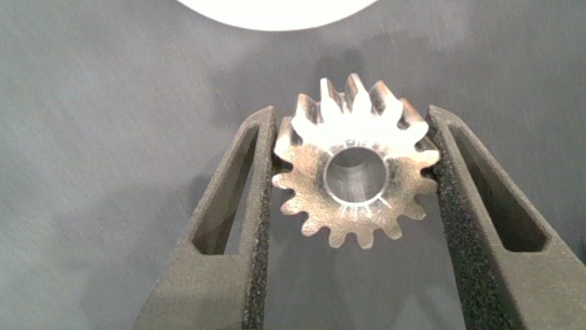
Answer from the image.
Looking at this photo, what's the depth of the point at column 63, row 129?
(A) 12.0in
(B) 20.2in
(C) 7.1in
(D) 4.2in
C
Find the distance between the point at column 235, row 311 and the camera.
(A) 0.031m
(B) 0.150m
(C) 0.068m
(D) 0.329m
C
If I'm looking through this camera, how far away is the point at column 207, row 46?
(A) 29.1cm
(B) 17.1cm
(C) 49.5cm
B
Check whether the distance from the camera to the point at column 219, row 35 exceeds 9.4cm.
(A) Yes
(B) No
A
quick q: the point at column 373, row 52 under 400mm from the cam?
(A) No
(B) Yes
B
